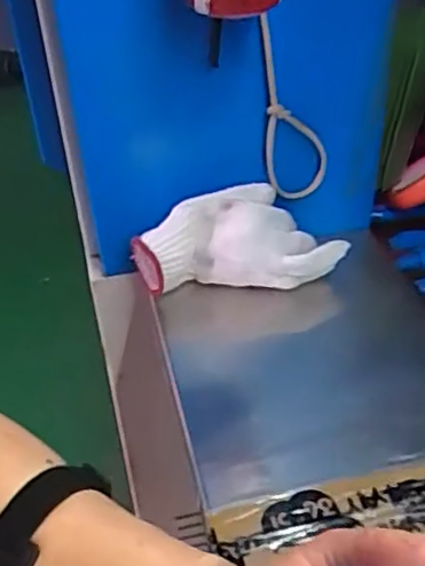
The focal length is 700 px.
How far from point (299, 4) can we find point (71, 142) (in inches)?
9.71

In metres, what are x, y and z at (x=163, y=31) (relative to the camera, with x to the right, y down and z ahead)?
(-0.048, -0.243, 0.666)

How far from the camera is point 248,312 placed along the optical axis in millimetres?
667

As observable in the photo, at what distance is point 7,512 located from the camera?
32.8cm

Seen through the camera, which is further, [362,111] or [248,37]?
[362,111]

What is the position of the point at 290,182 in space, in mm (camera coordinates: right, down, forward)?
(75, -98, 671)

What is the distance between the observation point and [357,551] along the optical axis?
0.25m

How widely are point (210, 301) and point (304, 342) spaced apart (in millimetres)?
118

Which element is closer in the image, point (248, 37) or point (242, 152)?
point (248, 37)

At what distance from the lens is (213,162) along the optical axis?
82.3 centimetres

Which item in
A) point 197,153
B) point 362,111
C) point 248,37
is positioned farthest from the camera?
point 197,153

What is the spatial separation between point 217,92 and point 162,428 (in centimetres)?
37.3

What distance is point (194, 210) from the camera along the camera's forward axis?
2.025ft

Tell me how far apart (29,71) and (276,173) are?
0.26 metres

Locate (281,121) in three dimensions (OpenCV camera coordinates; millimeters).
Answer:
(61, -144, 616)

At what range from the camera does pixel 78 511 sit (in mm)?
322

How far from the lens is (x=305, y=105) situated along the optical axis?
2.415 ft

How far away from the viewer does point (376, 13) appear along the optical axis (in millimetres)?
630

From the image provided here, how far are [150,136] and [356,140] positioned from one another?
24.3cm

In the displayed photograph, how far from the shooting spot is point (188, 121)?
780 millimetres

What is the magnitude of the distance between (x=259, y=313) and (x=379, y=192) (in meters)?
0.22

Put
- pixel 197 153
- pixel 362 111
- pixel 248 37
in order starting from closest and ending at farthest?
pixel 248 37 < pixel 362 111 < pixel 197 153
